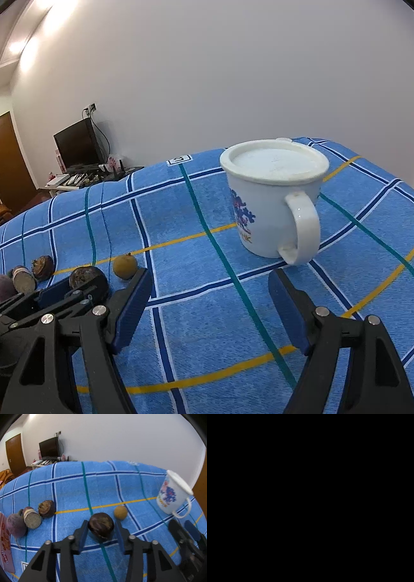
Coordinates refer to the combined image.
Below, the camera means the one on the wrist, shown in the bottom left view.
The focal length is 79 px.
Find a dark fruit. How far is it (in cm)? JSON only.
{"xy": [101, 525], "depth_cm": 10.5}
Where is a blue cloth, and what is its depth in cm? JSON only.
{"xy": [103, 486], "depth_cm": 18.4}
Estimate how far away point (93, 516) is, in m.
0.116
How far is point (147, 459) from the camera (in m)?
0.812
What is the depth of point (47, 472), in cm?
15.9
